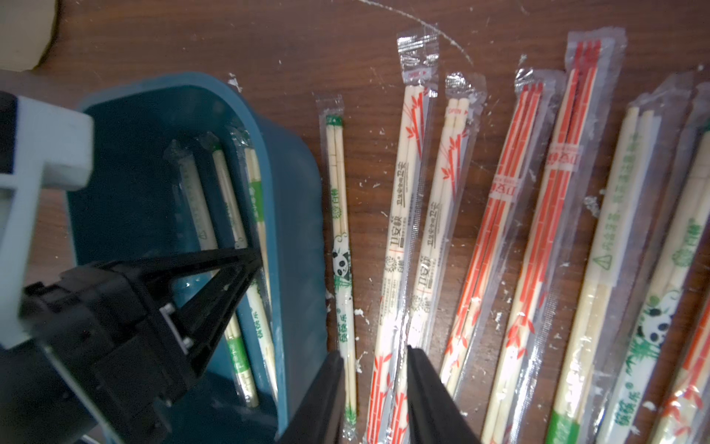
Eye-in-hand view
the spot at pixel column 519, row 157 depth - 13.3 centimetres
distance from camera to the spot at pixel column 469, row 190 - 14.6 centimetres
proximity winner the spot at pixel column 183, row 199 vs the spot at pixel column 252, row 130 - the spot at pixel column 252, row 130
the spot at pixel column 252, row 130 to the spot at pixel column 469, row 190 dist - 12.0 centimetres
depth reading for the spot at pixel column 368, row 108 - 16.4 centimetres
